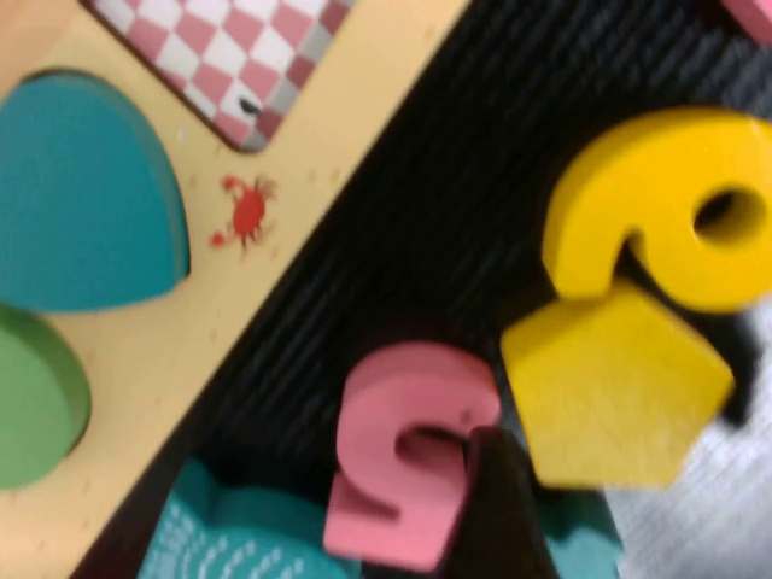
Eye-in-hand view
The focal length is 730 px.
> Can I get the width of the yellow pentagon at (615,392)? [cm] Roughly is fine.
3 cm.
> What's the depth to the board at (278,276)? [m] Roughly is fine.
0.12 m.
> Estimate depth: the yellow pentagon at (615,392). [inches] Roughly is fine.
5 in.
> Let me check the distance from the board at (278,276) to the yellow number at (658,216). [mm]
58 mm.
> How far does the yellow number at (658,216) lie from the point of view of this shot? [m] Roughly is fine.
0.10 m.
